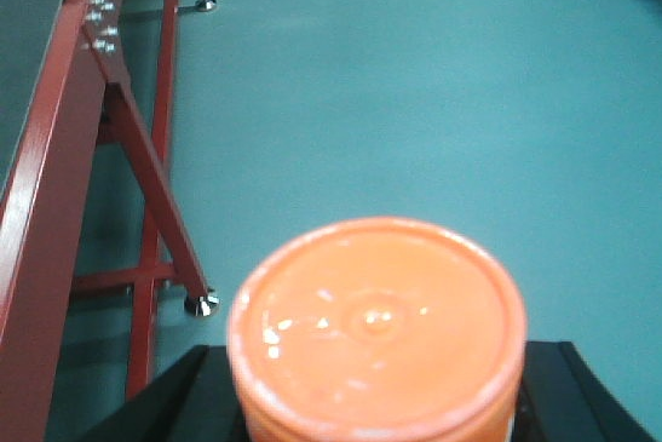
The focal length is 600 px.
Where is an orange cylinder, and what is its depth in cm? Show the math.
Location: (378, 337)
Opposite edges: (232, 373), (522, 373)
Apparent size = 522 - 232 = 290 px
Real size: about 4.8 cm
Distance from the camera = focal length * real size / apparent size = 600 * 4.8 / 290 = 9.9 cm
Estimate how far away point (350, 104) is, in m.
1.81
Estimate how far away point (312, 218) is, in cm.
152.6
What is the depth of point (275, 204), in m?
1.56
